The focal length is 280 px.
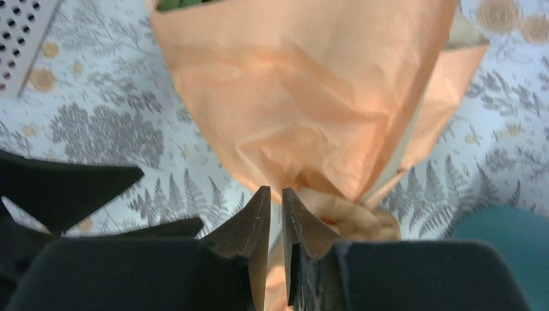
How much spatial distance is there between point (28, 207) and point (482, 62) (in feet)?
1.353

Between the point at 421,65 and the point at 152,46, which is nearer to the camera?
the point at 421,65

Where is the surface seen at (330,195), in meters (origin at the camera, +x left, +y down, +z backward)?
(-0.044, 0.030, -0.234)

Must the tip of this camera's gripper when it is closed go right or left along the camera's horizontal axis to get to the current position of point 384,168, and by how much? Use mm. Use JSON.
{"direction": "right", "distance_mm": 87}

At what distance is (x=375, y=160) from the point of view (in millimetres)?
232

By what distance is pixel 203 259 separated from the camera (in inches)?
1.56

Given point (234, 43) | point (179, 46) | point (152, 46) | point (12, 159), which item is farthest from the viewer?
point (152, 46)

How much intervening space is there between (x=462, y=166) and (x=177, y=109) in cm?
31.7

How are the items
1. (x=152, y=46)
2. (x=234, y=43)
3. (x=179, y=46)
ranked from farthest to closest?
(x=152, y=46), (x=179, y=46), (x=234, y=43)

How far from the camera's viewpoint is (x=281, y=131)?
9.05 inches

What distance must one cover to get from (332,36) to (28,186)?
0.234m

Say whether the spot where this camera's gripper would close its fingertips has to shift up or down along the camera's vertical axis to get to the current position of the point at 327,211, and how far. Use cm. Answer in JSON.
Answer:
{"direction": "down", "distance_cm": 2.5}

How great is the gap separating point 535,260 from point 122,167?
1.033 feet

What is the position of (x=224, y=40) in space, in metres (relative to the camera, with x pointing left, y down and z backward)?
(0.045, -0.102, -0.241)

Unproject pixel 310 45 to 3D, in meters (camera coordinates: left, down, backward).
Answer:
(-0.026, -0.087, -0.215)

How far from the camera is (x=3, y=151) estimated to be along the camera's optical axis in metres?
0.178

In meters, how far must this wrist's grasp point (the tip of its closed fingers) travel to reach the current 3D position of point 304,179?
0.121

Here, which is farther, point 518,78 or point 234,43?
point 518,78

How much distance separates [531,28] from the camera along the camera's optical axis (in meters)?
0.276

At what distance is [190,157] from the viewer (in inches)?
12.77

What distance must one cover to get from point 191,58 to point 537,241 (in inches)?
12.60

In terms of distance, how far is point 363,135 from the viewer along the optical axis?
0.226 meters

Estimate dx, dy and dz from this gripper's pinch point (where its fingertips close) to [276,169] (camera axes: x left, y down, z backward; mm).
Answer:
(0, -9, -101)

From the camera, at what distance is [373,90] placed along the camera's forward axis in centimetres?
21.9

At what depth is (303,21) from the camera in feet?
0.693

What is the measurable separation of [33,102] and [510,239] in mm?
528

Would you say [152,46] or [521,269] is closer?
[521,269]
